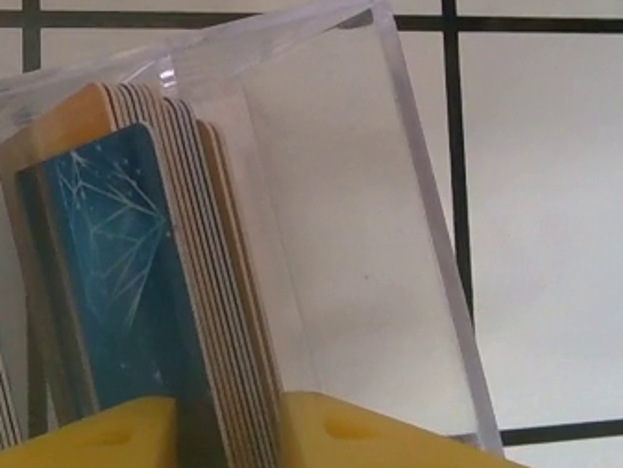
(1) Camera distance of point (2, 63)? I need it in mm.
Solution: ~150 mm
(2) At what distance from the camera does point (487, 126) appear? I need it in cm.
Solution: ~18.4 cm
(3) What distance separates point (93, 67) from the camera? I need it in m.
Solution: ~0.155 m
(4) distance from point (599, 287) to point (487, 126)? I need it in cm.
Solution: ~4.9 cm
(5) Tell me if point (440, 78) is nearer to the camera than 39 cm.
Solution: yes
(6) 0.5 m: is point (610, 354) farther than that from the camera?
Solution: no
